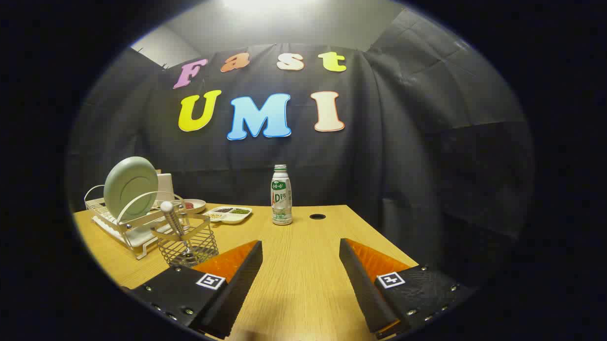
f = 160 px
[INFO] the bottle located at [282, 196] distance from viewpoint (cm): 43.9
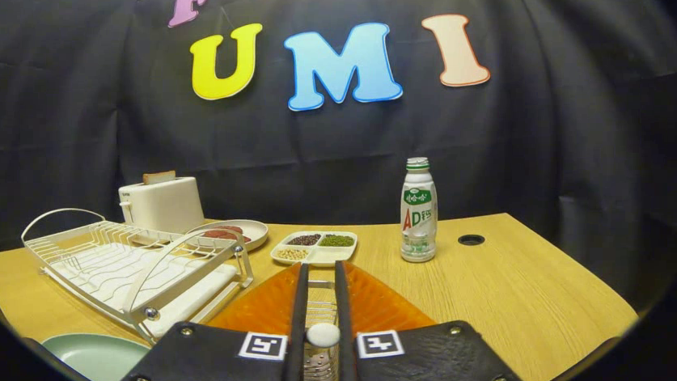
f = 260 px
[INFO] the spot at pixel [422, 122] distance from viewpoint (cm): 70.1
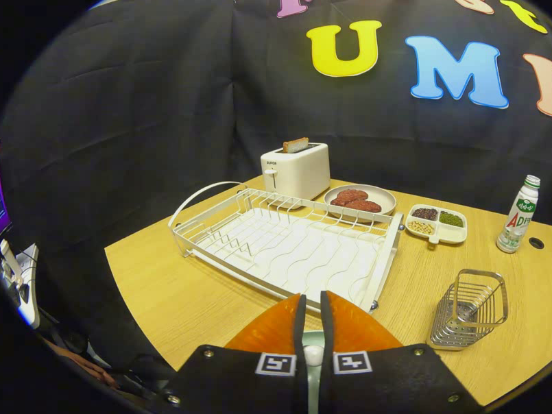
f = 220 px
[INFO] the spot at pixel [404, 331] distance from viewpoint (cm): 21.7
